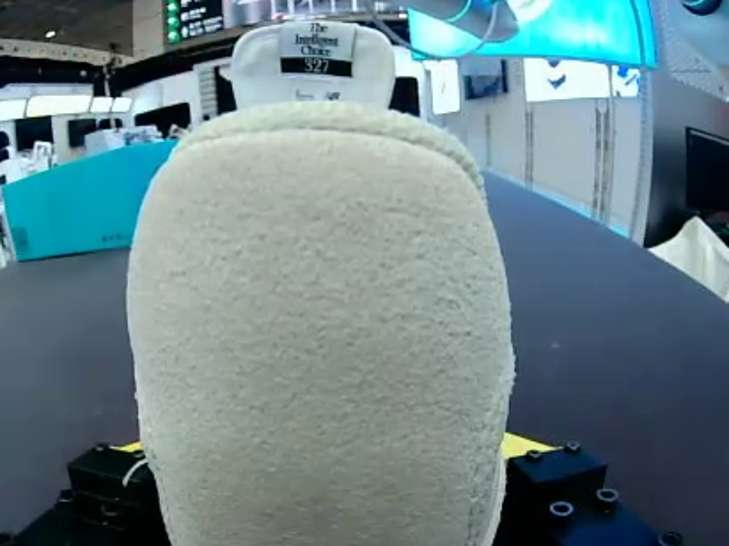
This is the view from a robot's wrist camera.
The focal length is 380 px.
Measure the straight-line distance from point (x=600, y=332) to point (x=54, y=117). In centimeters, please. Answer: 719.8 cm.
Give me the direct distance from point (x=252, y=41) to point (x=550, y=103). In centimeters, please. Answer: 461.1 cm.
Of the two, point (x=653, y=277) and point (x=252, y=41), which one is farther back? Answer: Point (x=653, y=277).
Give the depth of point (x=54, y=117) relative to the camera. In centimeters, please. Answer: 427.3 cm.
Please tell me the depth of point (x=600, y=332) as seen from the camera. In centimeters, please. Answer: 21.4 cm.
